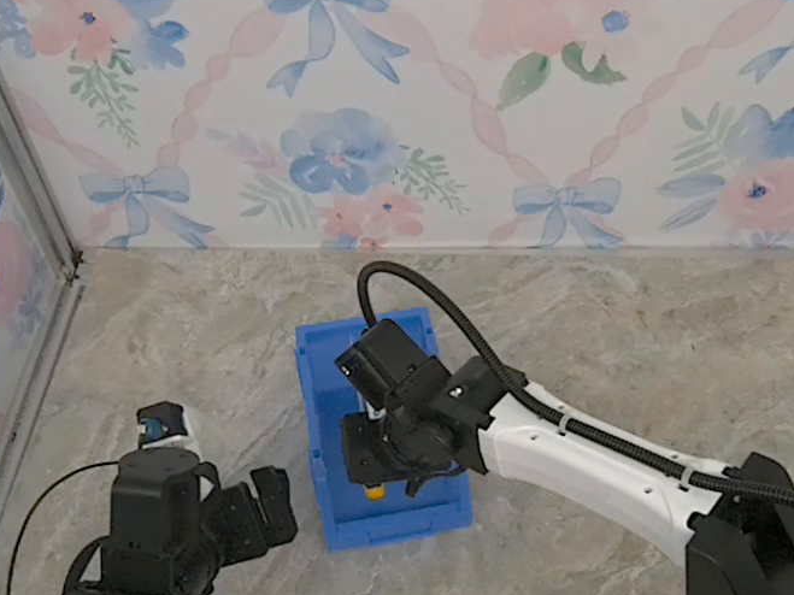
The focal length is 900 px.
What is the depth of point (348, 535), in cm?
91.6
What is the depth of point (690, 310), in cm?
117.0
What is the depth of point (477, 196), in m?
1.191
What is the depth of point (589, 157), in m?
1.147
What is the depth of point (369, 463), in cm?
83.2
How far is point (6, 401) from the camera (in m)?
1.135
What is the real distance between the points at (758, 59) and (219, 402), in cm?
74.7
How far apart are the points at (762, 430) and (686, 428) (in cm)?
8.7
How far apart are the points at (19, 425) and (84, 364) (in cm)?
10.9
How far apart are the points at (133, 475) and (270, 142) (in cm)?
61.1
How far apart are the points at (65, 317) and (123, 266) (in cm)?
10.1
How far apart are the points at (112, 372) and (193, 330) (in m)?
0.110
